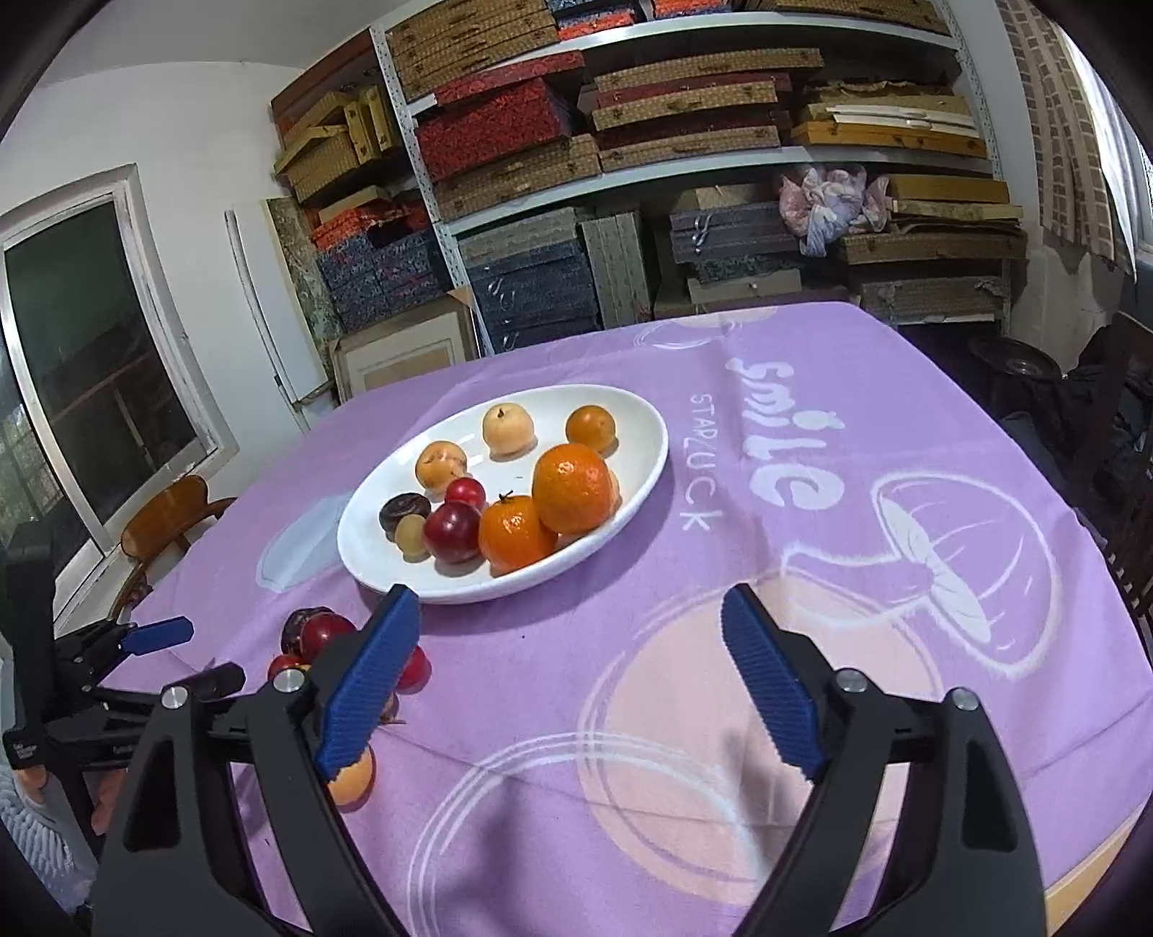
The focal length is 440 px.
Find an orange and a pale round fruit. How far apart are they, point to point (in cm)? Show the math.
Orange: at (570, 476), depth ~ 22.2 cm
Pale round fruit: at (506, 427), depth ~ 37.0 cm
Gap across the image ~ 6.7 cm
Depth gap = 37.0 - 22.2 = 14.8 cm
Distance = sqrt(gap across the image**2 + depth gap**2) = sqrt(6.7**2 + 14.8**2) = 16.2 cm
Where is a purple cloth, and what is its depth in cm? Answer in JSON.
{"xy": [582, 769], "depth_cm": 15.7}
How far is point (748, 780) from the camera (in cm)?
13.2
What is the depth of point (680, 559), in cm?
24.4
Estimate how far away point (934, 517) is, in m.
0.200
